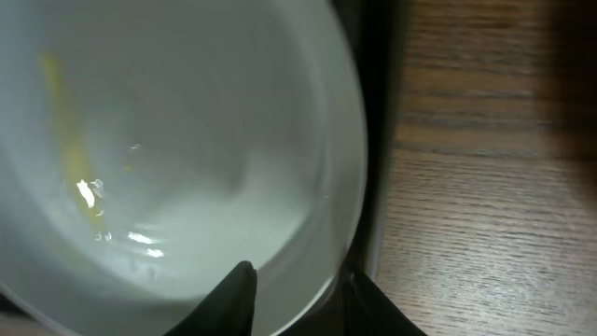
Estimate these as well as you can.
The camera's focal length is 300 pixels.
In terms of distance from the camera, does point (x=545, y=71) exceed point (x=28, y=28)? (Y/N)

N.

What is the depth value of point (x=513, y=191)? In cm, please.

Around 10.8cm.

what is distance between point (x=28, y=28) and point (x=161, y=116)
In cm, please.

Around 6.5cm.

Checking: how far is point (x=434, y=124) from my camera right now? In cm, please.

Around 10.7cm.

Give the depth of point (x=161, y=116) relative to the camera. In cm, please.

Around 12.4cm.

